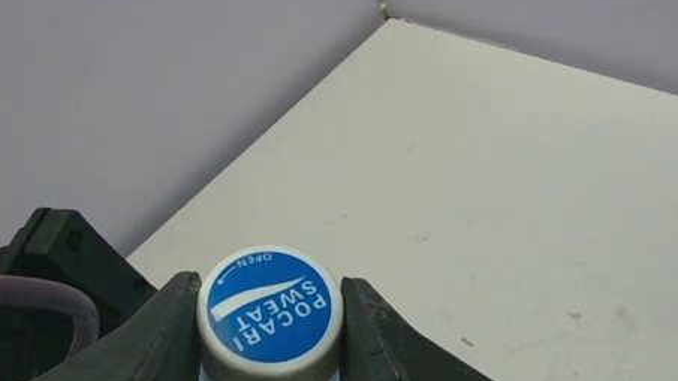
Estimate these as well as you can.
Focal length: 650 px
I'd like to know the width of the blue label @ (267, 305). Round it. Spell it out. two centimetres
